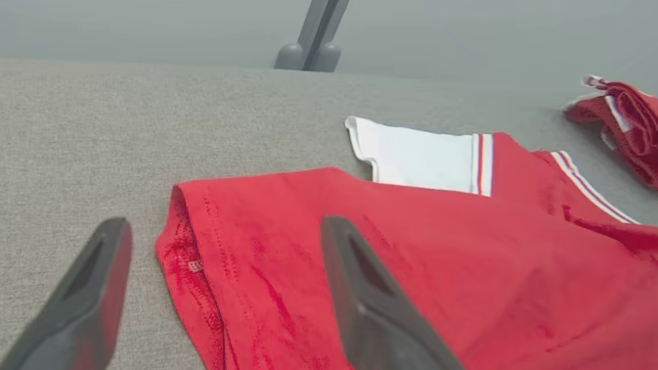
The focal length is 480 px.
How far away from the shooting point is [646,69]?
115.3 centimetres

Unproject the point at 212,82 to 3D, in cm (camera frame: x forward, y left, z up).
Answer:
(42.8, 10.5, 9.2)

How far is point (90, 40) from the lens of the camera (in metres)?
0.643

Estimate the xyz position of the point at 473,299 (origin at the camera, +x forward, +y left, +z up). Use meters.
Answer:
(0.285, -0.076, -0.062)

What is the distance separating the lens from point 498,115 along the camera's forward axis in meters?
0.541

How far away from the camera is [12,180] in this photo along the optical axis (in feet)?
0.902

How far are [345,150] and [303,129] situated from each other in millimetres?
39

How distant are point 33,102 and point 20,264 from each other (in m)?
0.155

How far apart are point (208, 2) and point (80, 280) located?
664 millimetres

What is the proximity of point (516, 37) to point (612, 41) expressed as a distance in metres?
0.228

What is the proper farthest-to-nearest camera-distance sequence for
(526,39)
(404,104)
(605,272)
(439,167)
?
(526,39), (404,104), (439,167), (605,272)

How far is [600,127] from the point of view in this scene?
1.946 feet

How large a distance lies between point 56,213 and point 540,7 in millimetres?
903

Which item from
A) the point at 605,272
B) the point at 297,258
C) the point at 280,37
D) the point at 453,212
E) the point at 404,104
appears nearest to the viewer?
the point at 297,258

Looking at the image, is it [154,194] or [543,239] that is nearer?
[154,194]

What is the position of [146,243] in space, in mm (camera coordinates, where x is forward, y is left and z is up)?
(276, 108, -35)

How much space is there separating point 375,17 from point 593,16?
1.443 feet

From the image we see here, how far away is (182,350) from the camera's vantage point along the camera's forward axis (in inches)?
9.60

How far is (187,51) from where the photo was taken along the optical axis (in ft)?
2.358

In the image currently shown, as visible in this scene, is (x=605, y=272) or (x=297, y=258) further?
(x=605, y=272)

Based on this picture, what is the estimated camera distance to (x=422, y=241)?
30.2cm

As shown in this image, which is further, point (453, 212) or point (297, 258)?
point (453, 212)

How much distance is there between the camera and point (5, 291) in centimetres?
22.9
